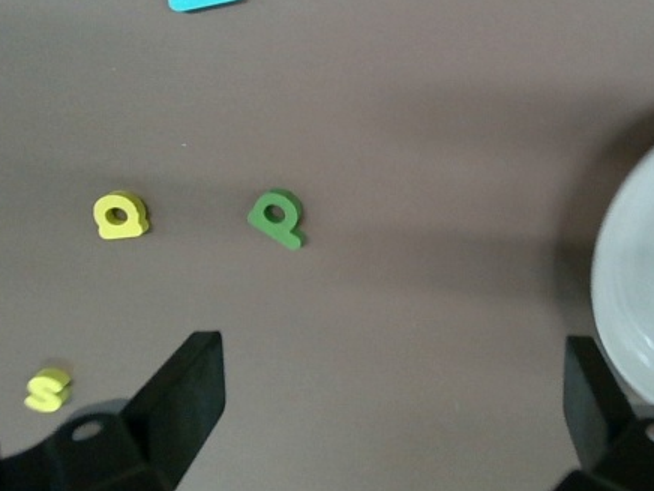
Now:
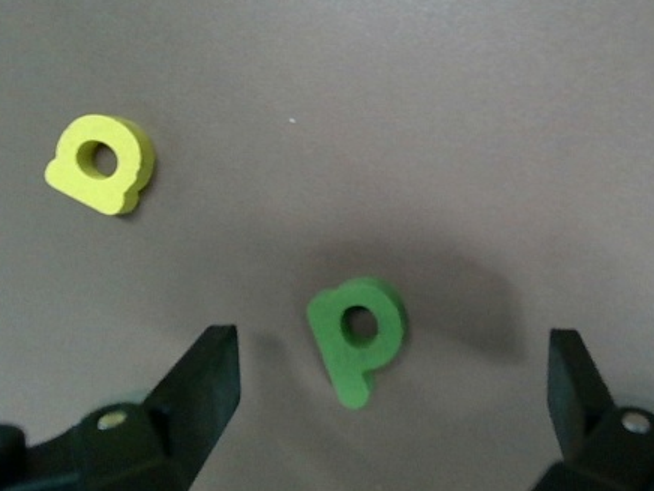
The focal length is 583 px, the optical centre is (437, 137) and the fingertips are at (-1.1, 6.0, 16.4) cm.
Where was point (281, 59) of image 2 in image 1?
[158, 121]
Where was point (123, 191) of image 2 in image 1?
[137, 222]
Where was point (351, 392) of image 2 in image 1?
[291, 242]
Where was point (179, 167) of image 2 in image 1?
[153, 196]
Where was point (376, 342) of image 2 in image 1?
[287, 216]
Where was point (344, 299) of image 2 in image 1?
[261, 206]
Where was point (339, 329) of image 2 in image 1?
[267, 220]
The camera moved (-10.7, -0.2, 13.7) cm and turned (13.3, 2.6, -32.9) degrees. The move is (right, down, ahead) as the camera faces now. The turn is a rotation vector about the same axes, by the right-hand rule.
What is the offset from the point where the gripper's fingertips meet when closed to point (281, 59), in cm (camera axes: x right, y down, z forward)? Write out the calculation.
Match in image 1: (158, 121)
Lens distortion: small
Corrected for the turn = (158, 121) rotated by (-13.3, -2.6, 32.9) degrees = (146, 91)
Disparity in x = 146 − 281 = -135 px
Pixels from centre = 146 − 437 = -291 px
Depth = (focal length × move right − pixels from centre × move ahead) ÷ disparity = (583 × (-10.7) − (-291) × 13.7) ÷ (-135) = (-6238.1 − (-3986.7)) ÷ (-135) = -2251.4 ÷ (-135) = 16.7 cm
Right of the camera = (x − centre x) × depth ÷ focal length = (281 − 437) × 16.7 ÷ 583 = -4.5 cm
Down from the camera = (y − centre y) × depth ÷ focal length = (59 − 137) × 16.7 ÷ 583 = -2.2 cm
Offset = (right, down, depth) − fingertips = (-4.5, -2.2, 16.7) − (-1.1, 6.0, 16.4) = (-3.4, -8.2, 0.3) cm
Between the fingers? no
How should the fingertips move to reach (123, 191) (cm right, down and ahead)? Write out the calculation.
Match in image 1: (137, 222)
Lens distortion: small
Corrected for the turn = (137, 222) rotated by (-13.3, -2.6, 32.9) degrees = (59, 164)
Disparity in x = 59 − 123 = -64 px
Pixels from centre = 59 − 437 = -378 px
Depth = (focal length × move right − pixels from centre × move ahead) ÷ disparity = (583 × (-10.7) − (-378) × 13.7) ÷ (-64) = (-6238.1 − (-5178.6)) ÷ (-64) = -1059.5 ÷ (-64) = 16.6 cm
Right of the camera = (x − centre x) × depth ÷ focal length = (123 − 437) × 16.6 ÷ 583 = -8.9 cm
Down from the camera = (y − centre y) × depth ÷ focal length = (191 − 137) × 16.6 ÷ 583 = 1.5 cm
Offset = (right, down, depth) − fingertips = (-8.9, 1.5, 16.6) − (-1.1, 6.0, 16.4) = (-7.8, -4.5, 0.2) cm
Between the fingers? no
